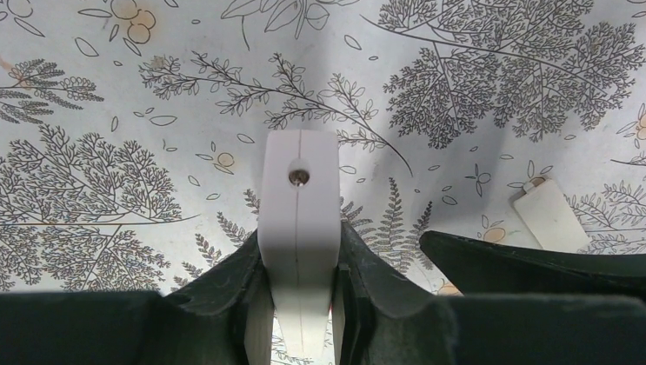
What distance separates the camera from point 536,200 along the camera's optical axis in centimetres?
20.4

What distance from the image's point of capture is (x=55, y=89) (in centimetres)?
14.9

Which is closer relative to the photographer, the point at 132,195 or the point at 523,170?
the point at 132,195

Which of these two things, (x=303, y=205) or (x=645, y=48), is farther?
(x=645, y=48)

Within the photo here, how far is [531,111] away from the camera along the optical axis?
0.180 meters

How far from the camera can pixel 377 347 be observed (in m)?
0.061

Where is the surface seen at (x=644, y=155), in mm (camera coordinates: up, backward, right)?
(14, -202, 172)

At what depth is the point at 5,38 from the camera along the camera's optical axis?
13.8cm

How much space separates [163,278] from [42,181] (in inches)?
3.03

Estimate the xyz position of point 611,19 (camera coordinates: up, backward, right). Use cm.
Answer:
(7.1, -16.3, 12.5)

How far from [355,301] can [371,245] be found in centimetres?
12.8

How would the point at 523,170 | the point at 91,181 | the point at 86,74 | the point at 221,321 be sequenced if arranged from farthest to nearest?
1. the point at 523,170
2. the point at 91,181
3. the point at 86,74
4. the point at 221,321

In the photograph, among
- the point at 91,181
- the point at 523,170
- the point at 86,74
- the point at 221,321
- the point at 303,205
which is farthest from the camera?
the point at 523,170

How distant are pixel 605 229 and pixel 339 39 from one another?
0.652 ft

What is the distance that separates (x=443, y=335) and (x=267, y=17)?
5.47 inches

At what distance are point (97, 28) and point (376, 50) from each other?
0.110 metres

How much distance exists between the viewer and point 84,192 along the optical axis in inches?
6.80

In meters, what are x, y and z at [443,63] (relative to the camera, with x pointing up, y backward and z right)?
(0.052, -0.164, 0.053)

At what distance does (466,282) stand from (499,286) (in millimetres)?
18

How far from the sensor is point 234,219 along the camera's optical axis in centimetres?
19.0

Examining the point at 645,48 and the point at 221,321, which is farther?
the point at 645,48

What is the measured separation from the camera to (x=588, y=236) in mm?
226

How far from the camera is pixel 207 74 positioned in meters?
0.154
